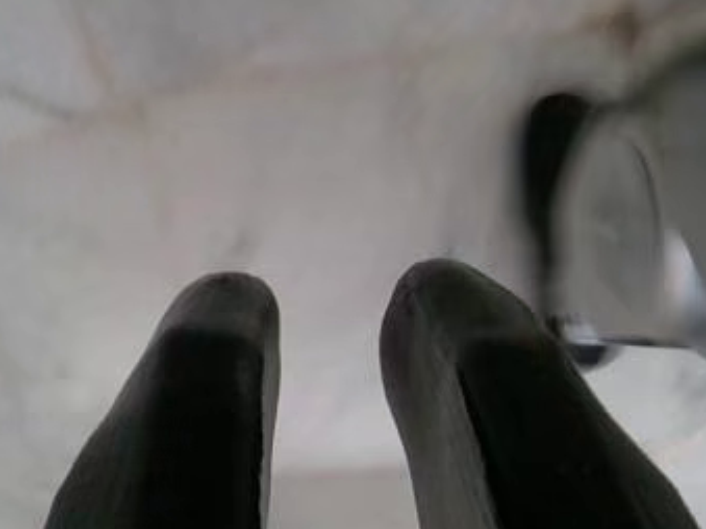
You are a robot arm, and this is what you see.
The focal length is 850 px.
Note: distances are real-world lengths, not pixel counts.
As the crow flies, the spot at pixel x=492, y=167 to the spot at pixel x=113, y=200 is 291 millimetres.
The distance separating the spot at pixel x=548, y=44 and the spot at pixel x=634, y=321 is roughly 367 millimetres.
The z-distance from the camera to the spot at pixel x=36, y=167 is 652 millimetres.
